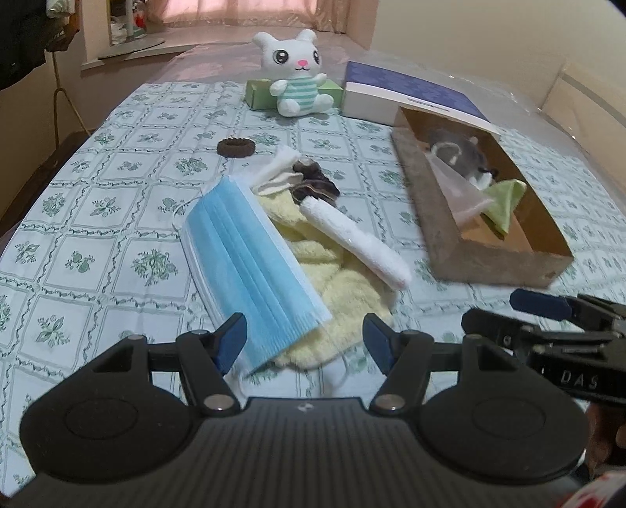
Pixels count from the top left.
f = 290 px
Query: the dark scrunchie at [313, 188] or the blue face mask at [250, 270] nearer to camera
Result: It looks like the blue face mask is nearer.
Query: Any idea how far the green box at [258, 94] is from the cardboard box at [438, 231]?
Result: About 41.5 centimetres apart.
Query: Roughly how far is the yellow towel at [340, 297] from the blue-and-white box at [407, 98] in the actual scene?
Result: roughly 48.6 centimetres
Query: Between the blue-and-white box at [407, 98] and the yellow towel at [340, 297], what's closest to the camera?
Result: That would be the yellow towel.
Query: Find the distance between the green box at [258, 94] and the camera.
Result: Its depth is about 50.3 centimetres.
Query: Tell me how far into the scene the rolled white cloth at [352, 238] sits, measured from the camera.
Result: Maybe 24.6 centimetres.
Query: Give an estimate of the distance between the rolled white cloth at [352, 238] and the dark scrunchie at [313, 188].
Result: Best guess: 10.1 centimetres.
